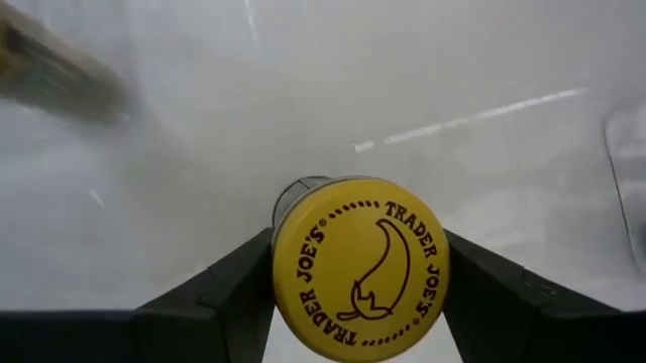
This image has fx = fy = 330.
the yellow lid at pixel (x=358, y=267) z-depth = 8.2 cm
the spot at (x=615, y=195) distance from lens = 26.1 cm
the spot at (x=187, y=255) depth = 24.0 cm
